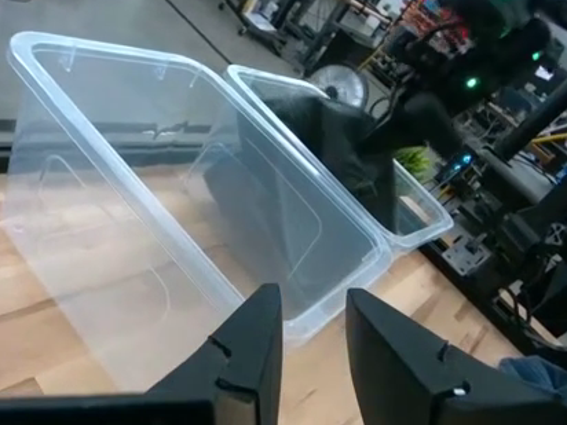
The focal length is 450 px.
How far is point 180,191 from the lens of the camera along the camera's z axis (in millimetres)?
510

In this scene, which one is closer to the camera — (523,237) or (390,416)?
(390,416)

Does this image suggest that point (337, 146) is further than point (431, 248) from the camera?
No

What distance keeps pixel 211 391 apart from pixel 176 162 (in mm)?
482

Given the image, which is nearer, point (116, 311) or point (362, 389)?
point (362, 389)

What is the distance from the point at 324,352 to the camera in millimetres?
440

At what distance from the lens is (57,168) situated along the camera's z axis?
0.29 m

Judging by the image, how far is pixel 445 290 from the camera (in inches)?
26.76

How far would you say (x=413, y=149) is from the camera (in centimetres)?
60.9

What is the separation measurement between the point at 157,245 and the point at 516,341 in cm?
62.0

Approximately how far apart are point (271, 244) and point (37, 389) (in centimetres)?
24.5

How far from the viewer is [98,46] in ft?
1.11

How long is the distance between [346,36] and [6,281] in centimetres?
337.7

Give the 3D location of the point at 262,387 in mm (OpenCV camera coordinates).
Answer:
(-3, 25, 63)

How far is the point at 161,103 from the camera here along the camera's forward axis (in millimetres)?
425

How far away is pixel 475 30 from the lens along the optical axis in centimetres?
41.1

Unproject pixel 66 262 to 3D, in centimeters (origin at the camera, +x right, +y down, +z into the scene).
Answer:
(-15.2, 3.5, 30.9)
